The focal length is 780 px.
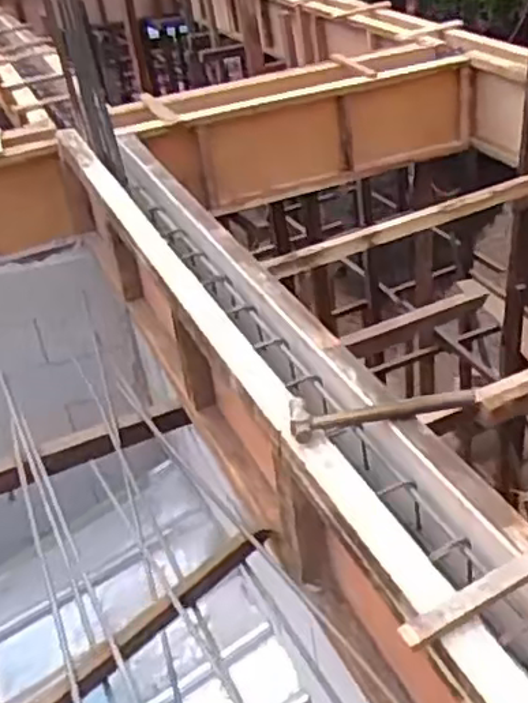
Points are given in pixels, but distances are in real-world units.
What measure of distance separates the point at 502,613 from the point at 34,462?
1233 mm

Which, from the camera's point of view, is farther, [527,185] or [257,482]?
[527,185]

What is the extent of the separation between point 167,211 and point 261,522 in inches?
37.55

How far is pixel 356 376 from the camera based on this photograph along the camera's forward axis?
1.38 metres

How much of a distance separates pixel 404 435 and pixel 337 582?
1.059 ft

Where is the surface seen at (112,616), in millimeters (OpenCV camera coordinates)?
(-456, 820, 2534)

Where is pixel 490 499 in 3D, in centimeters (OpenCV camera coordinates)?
(33.4, 21.7, 111.5)

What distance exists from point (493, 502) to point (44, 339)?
2.00m

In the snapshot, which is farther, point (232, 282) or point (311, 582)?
point (232, 282)

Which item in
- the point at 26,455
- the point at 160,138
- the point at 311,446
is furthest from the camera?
the point at 160,138

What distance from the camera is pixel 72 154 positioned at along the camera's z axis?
2.31 m

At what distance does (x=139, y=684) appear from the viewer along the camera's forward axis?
2304 mm

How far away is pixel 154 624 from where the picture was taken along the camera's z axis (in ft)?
4.55

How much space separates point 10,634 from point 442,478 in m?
1.94

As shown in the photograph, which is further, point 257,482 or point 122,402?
point 122,402

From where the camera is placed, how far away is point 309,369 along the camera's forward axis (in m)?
1.48

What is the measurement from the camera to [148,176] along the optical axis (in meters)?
2.30

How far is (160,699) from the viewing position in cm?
229.8

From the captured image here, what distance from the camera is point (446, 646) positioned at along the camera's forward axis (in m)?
0.94

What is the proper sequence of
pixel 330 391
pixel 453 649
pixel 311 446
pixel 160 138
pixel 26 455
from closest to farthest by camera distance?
pixel 453 649 < pixel 311 446 < pixel 330 391 < pixel 26 455 < pixel 160 138

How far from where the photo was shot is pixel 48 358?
2.77 m

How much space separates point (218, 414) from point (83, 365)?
62.8 cm

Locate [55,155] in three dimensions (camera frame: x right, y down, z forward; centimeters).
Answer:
(-65.2, -62.6, 255.3)
